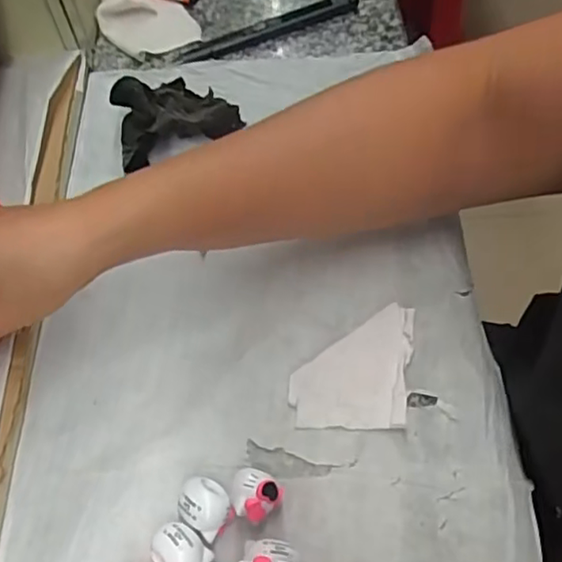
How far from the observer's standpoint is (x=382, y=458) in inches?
11.42

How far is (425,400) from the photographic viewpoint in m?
0.308

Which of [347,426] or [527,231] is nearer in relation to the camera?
[347,426]

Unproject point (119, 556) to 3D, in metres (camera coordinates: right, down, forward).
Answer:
(-0.073, 0.125, 0.269)

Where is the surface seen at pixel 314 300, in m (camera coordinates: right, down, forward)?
(0.018, 0.011, 0.338)

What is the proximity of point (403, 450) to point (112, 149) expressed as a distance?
0.271 m

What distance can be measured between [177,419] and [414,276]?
0.494 ft

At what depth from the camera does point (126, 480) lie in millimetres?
286

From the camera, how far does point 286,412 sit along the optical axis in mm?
304

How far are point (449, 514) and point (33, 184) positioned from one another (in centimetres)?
29.3

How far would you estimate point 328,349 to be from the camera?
318mm

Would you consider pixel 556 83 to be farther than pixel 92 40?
No

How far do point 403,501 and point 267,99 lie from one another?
282 millimetres

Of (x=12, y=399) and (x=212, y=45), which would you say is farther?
(x=212, y=45)

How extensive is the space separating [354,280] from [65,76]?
243 millimetres

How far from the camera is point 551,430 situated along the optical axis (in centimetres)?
26.5

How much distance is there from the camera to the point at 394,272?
1.138ft

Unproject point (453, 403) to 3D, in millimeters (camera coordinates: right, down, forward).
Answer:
(85, 61, 306)

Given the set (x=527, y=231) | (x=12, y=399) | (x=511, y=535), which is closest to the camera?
(x=511, y=535)

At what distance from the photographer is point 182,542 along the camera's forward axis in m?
0.253

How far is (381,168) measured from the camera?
29.9 centimetres

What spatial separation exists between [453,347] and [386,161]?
102 millimetres

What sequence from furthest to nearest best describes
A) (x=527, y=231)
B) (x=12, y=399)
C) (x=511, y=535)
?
1. (x=527, y=231)
2. (x=12, y=399)
3. (x=511, y=535)
